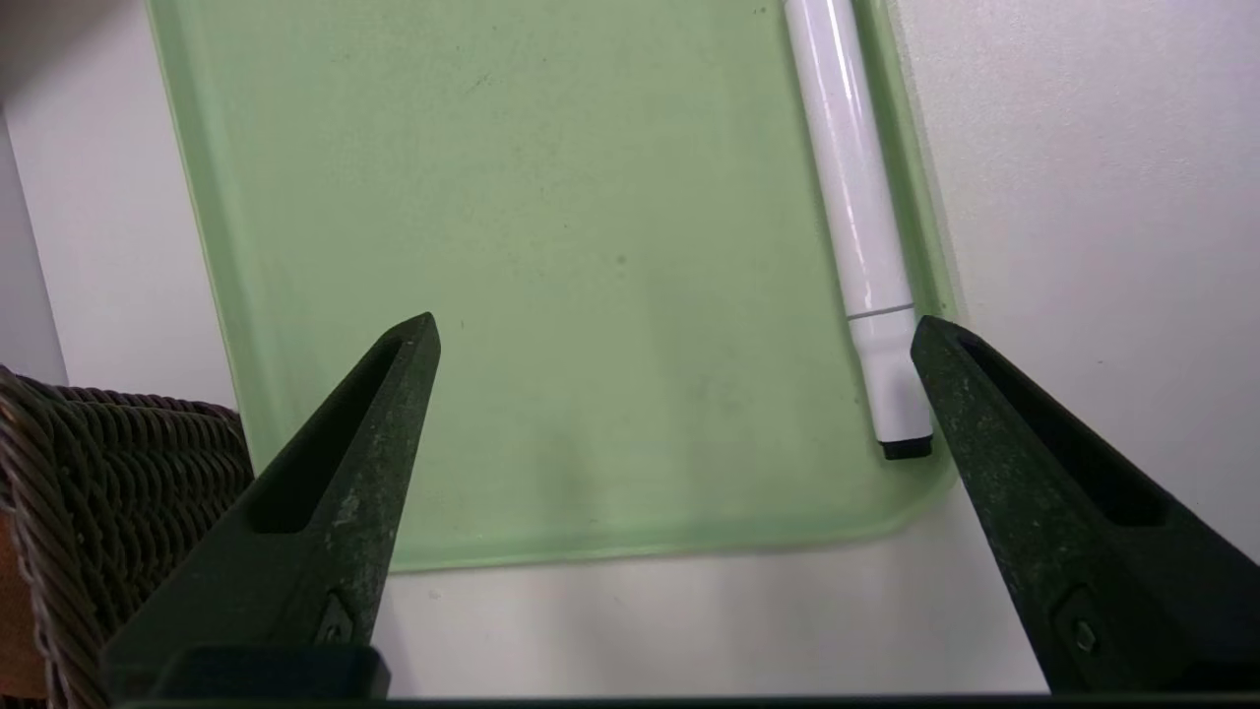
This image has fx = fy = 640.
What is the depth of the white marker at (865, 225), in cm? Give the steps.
Actual size ≈ 1.6 cm
Edges: (831, 232), (896, 219)
Apparent size = sqrt((896 - 831)^2 + (232 - 219)^2) = 66 px
Distance = focal length * actual size / apparent size = 640 * 1.6 / 66 = 15.5 cm
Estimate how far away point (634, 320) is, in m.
0.195
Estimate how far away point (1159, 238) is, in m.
0.140
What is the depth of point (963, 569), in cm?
16.4
